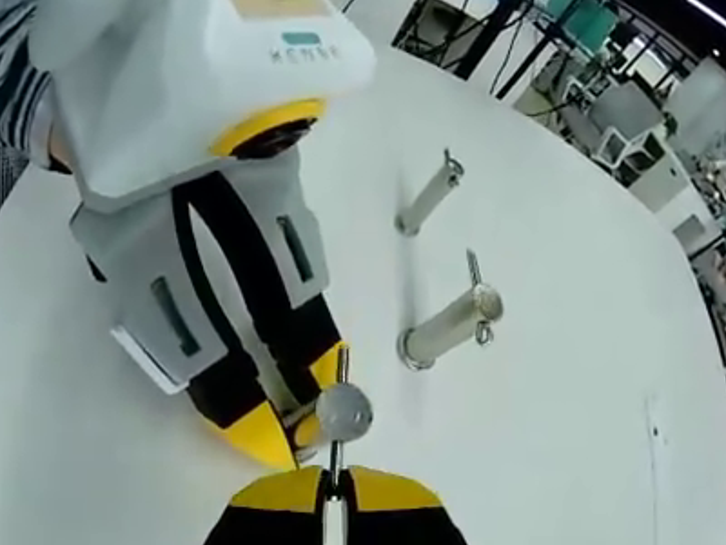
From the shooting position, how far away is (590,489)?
227 millimetres

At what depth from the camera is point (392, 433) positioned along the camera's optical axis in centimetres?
18.6

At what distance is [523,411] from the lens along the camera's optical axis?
0.764 feet

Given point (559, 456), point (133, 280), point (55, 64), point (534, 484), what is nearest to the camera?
point (55, 64)

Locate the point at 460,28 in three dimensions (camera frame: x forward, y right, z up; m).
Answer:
(1.938, 0.629, 1.475)

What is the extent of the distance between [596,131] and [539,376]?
2572 mm

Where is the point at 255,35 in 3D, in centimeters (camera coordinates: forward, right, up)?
(6.1, -1.9, 4.6)

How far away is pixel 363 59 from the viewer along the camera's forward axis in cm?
8.0

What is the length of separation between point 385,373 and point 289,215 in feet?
0.348

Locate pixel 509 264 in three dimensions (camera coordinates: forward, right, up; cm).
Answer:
(30.5, 12.2, 0.8)

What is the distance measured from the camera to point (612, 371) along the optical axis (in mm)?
310

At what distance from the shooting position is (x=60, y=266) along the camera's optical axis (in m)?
0.151

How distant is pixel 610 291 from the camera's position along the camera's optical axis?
1.252ft

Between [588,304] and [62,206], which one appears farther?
[588,304]

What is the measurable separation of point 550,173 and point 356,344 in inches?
15.76

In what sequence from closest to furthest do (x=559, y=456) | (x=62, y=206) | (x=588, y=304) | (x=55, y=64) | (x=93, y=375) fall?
(x=55, y=64) → (x=93, y=375) → (x=62, y=206) → (x=559, y=456) → (x=588, y=304)

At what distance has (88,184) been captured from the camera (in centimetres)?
6.9

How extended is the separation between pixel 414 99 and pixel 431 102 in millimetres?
24

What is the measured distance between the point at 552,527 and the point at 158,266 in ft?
0.907

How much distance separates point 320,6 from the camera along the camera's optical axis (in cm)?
7.6

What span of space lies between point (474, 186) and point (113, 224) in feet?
1.027

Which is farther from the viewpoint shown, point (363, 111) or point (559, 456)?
point (363, 111)

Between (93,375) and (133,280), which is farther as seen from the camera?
(93,375)
